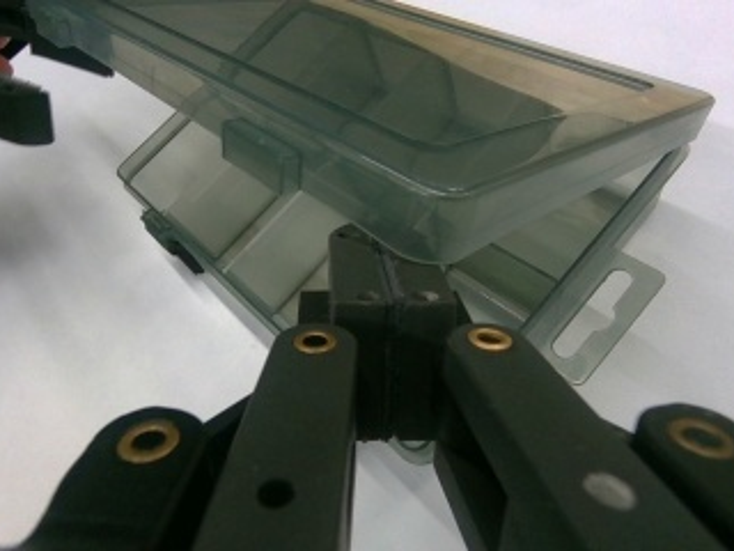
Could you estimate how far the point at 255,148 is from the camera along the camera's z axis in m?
0.11

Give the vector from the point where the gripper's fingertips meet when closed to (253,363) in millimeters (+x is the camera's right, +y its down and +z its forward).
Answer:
(-50, 31, 97)

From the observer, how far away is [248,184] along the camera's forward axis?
0.23m

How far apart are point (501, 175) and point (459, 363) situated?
0.04 m

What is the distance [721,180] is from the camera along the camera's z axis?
0.19 meters

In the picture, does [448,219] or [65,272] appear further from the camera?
[65,272]

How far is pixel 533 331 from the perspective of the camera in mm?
141

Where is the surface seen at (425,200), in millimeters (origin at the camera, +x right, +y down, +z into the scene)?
(10, -13, 87)

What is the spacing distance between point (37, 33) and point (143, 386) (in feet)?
0.56

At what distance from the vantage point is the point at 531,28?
25.3 centimetres

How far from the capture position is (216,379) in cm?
21.2

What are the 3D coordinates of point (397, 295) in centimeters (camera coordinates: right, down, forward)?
(0.5, 0.3, 8.4)

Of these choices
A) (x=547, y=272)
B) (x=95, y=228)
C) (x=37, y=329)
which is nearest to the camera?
(x=547, y=272)

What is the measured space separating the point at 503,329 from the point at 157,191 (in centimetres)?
21.7

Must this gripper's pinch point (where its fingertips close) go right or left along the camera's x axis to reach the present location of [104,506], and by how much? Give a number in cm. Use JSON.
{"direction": "left", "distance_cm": 2.8}

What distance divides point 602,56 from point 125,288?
0.844 ft

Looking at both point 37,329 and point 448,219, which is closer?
point 448,219

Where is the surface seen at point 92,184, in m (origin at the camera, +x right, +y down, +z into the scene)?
(-0.173, -0.057, 0.303)

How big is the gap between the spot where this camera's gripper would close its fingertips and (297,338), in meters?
0.04

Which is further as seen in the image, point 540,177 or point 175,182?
point 175,182

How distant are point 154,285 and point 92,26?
0.394 feet

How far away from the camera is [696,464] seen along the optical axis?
56 mm

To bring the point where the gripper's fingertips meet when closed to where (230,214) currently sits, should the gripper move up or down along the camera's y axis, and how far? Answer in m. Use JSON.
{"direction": "up", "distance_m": 0.035}

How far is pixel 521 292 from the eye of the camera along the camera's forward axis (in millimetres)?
186

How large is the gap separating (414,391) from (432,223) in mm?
29

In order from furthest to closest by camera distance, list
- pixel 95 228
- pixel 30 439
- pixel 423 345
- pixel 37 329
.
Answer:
pixel 95 228 → pixel 37 329 → pixel 30 439 → pixel 423 345

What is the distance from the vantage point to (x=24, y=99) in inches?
6.80
